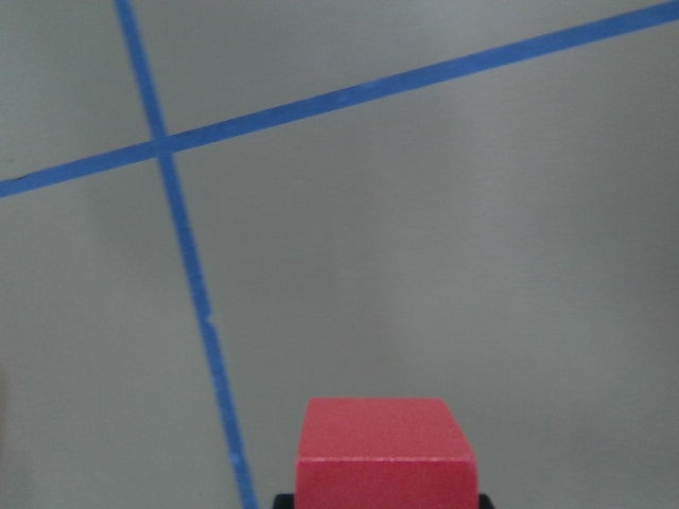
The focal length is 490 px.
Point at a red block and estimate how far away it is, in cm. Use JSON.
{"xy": [371, 453], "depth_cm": 13.3}
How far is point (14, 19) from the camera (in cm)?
29.7
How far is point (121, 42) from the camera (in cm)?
28.9
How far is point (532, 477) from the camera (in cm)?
27.7
